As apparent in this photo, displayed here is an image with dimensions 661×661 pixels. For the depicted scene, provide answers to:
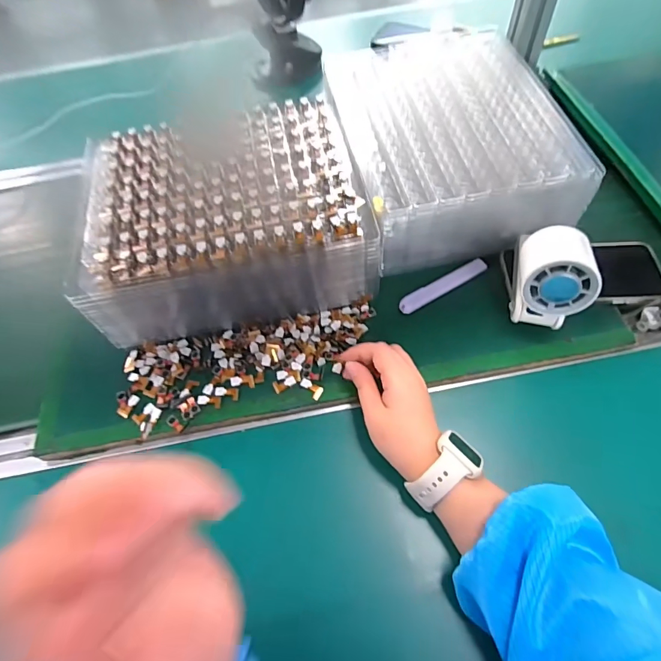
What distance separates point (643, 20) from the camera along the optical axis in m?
1.229

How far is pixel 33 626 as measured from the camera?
4.93 inches

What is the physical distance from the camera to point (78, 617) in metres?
0.138

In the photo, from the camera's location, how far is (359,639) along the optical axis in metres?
0.357

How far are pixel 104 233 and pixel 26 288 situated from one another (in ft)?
1.025

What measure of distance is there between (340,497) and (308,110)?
413 millimetres

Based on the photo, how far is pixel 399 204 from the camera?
430mm

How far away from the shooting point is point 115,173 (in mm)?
447

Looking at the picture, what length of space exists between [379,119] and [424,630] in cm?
51.0

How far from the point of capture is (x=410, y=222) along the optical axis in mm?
438

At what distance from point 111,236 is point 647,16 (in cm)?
158.9

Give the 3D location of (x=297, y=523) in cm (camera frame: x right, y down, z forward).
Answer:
(-3.1, 18.0, 40.0)

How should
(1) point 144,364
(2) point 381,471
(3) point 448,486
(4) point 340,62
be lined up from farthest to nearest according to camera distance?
(4) point 340,62 > (1) point 144,364 > (2) point 381,471 > (3) point 448,486

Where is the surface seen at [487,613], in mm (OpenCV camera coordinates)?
(108, 195, 295)

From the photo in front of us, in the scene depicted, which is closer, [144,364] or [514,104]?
[144,364]

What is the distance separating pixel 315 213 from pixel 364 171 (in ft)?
0.316

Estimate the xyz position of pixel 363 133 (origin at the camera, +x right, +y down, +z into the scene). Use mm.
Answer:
(38, -224, 486)

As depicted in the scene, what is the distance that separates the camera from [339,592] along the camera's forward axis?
14.72 inches

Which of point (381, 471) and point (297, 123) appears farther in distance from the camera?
point (297, 123)

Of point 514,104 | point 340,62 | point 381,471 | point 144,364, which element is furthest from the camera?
point 340,62

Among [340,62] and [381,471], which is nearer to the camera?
[381,471]

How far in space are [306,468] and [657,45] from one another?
1.553 m

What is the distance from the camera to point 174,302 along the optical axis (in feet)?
1.523
